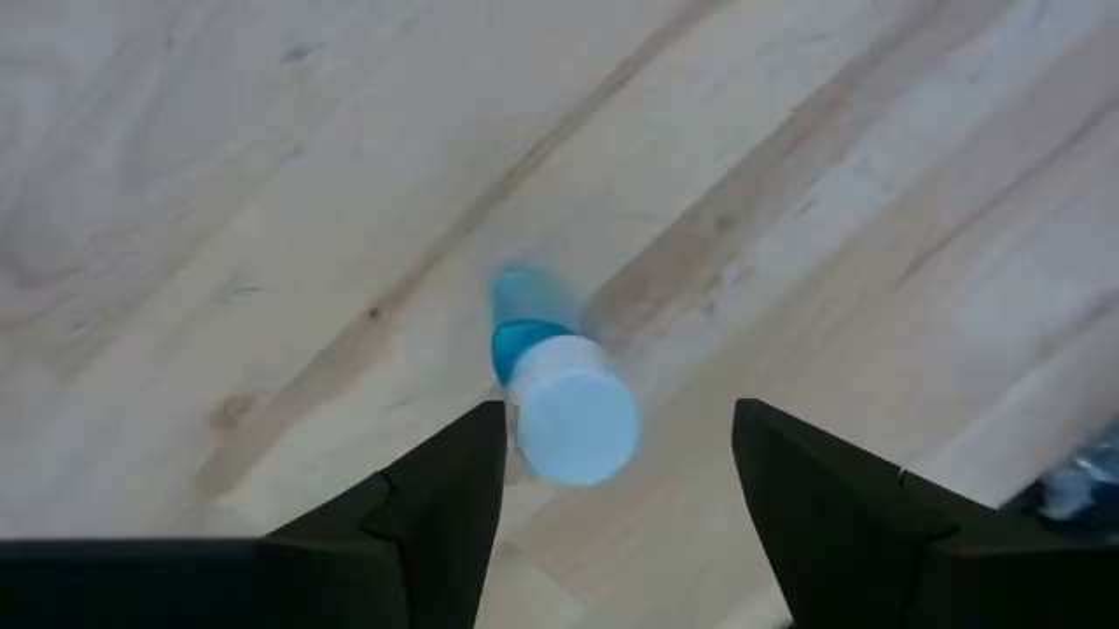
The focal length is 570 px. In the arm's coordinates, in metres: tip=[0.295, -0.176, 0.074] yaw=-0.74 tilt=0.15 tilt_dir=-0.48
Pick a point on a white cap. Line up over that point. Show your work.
White cap: pixel (581, 418)
Going straight down, the gripper lands at: (616, 418)
Offset right in the picture ~ -0.008 m
Offset up in the picture ~ 0.005 m
Picture right, in the arm's axes = (cos(yaw), sin(yaw)) = (cos(-0.74), sin(-0.74)) = (0.738, -0.674)
Picture up, in the arm's axes = (-sin(yaw), cos(yaw)) = (0.674, 0.738)
Move = offset right * picture right + offset up * picture up = -0.008 * (0.738, -0.674) + 0.005 * (0.674, 0.738) = (-0.003, 0.009) m
Target = tip + move = (0.295, -0.176) + (-0.003, 0.009) = (0.292, -0.167) m
Distance to move = sqrt((-0.003)**2 + 0.009**2) = 0.009 m
Lined up to begin with (within 0.02 m)? 0.009 < 0.02, so yes
